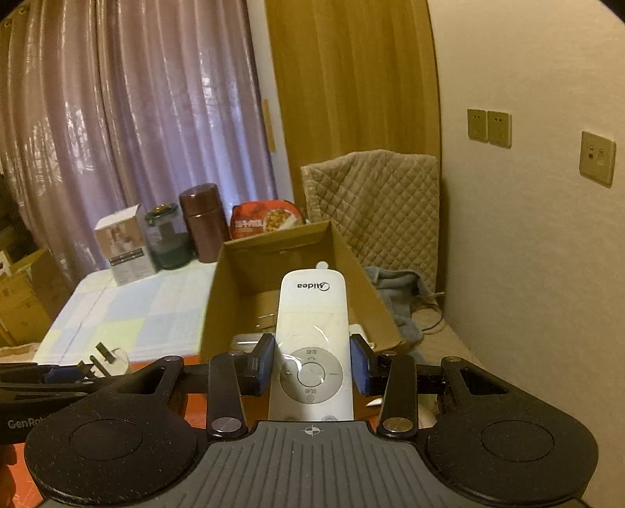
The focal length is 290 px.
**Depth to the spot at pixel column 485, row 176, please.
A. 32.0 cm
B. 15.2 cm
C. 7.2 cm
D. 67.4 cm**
D. 67.4 cm

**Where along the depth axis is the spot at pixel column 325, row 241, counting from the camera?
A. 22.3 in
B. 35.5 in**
A. 22.3 in

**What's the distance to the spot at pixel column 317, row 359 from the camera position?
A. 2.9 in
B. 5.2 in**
B. 5.2 in

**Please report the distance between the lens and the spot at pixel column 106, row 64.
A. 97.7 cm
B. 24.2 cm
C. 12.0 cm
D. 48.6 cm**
A. 97.7 cm

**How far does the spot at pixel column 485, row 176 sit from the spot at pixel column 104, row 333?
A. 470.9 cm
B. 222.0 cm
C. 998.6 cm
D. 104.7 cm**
D. 104.7 cm

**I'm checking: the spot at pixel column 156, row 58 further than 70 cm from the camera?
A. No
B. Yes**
B. Yes

